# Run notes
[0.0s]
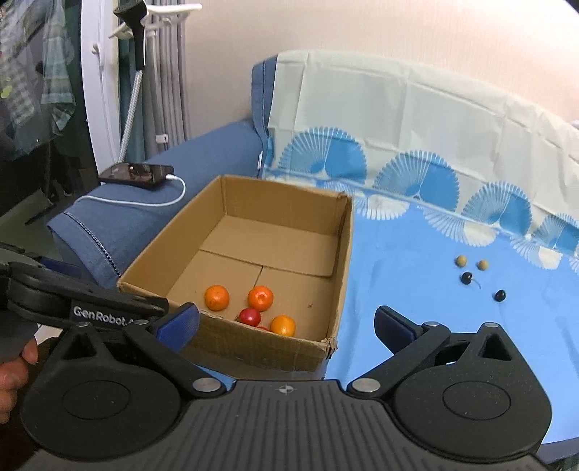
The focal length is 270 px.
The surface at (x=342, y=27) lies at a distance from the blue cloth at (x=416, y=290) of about 85.0 centimetres.
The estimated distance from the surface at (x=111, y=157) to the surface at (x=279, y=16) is 93.6 centimetres.
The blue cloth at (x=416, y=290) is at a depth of 49.4 centimetres.
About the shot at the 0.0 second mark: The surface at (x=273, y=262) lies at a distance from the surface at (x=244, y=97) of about 78.9 centimetres.
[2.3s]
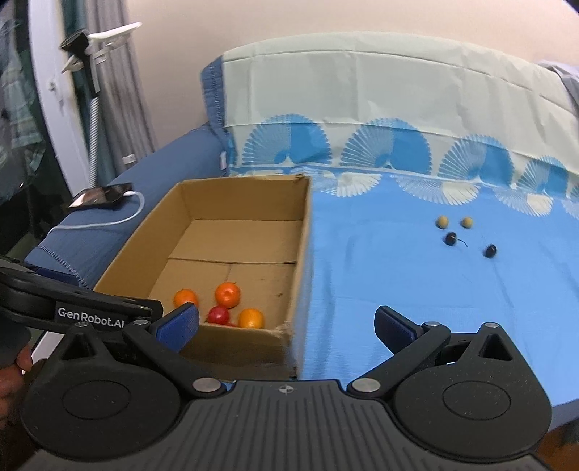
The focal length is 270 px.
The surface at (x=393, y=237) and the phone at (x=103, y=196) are 59.9 centimetres apart.
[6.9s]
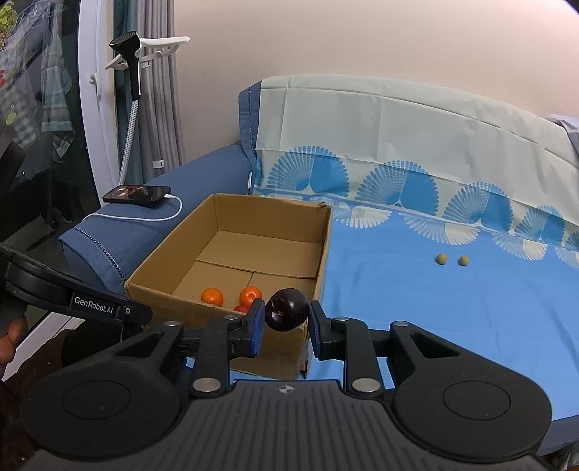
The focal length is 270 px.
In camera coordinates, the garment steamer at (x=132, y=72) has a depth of 69.7 centimetres.
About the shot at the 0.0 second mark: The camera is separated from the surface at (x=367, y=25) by 65.8 centimetres.
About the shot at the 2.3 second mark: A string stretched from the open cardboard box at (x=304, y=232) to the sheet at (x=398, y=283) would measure 20.3 centimetres.
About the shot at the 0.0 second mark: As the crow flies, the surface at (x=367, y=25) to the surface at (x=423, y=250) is 74.8 centimetres.
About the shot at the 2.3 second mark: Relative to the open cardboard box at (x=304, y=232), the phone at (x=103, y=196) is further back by 7.8 centimetres.
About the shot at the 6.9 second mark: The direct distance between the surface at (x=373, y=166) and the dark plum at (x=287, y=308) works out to 76.8 centimetres.
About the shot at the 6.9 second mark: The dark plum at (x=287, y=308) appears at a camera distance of 13.4 centimetres.
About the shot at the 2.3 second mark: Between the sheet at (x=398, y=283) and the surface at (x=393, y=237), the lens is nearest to the sheet at (x=398, y=283).
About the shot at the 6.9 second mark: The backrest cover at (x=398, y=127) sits 73.6 centimetres from the camera.
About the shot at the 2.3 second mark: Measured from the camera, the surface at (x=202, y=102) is 95.4 centimetres away.
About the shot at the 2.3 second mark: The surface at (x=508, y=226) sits 50.8 centimetres from the camera.
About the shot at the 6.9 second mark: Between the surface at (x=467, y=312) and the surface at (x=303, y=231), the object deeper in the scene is the surface at (x=303, y=231).
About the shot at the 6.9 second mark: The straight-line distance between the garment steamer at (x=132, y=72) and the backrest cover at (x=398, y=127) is 92.0 centimetres.
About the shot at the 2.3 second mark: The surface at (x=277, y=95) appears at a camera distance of 71.1 centimetres.
